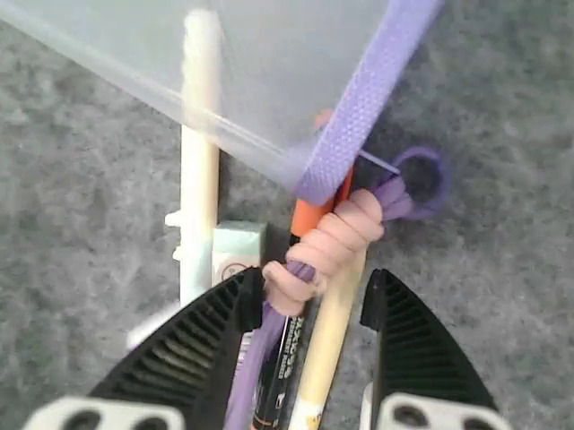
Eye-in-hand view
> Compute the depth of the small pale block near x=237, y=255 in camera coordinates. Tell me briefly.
About 0.133 meters.
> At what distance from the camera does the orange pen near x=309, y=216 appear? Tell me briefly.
About 0.132 meters from the camera.
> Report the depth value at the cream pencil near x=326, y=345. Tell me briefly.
It's roughly 0.142 meters from the lens.
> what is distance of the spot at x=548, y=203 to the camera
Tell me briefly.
Roughly 0.134 meters from the viewpoint.
